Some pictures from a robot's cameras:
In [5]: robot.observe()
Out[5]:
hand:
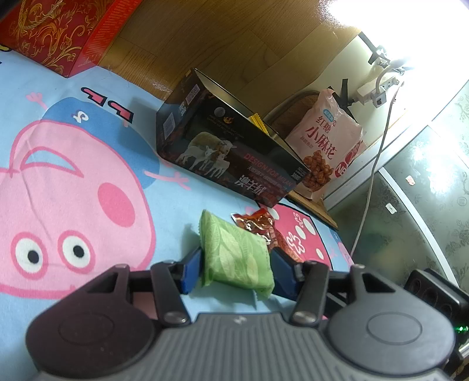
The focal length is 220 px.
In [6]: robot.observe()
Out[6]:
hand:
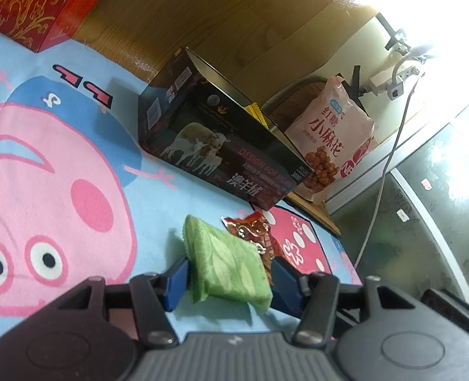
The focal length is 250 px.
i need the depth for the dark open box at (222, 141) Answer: 9.2 inches
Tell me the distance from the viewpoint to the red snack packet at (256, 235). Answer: 9.8 inches
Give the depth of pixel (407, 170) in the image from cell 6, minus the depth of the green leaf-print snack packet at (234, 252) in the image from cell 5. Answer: 17.9 inches
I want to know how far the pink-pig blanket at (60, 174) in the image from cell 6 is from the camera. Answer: 5.0 inches
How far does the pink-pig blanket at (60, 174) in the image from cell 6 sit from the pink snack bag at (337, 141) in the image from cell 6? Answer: 18.8 inches
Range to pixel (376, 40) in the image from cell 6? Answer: 16.1 inches
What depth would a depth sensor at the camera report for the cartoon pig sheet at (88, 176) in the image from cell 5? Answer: 5.0 inches
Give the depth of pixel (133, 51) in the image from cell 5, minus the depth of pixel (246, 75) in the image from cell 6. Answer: -5.6 inches
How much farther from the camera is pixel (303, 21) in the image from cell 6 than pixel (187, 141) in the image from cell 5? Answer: 4.9 inches
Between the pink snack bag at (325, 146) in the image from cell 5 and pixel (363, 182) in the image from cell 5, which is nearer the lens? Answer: the pink snack bag at (325, 146) in the image from cell 5
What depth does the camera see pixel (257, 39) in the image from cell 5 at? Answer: 12.1 inches
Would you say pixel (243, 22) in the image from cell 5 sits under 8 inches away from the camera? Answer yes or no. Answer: no
